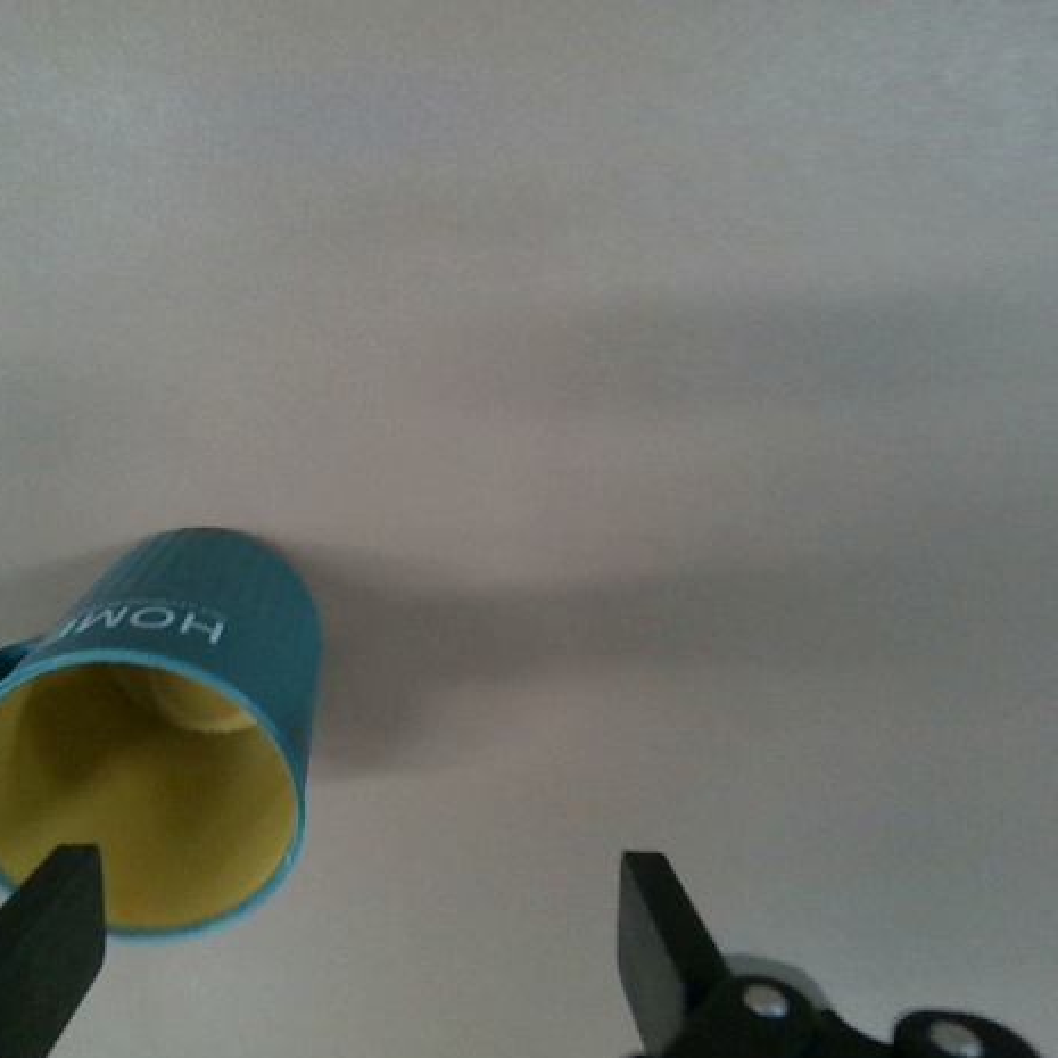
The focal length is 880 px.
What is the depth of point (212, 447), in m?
0.27
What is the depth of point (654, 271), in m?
0.26
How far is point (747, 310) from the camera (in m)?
0.26
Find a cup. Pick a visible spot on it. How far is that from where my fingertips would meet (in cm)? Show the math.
Where the fingertips would meet: pixel (368, 870), depth ≈ 16.4 cm
Cup: pixel (139, 733), depth ≈ 29.1 cm
Ahead = object depth - fingertip depth = 29.1 - 16.4 = 12.7 cm
Right of the fingertips ≈ -8.4 cm
Down from the fingertips ≈ 0.1 cm
Distance = √(ahead² + right² + down²) = √(12.7² + (-8.4)² + 0.1²) = 15.2 cm
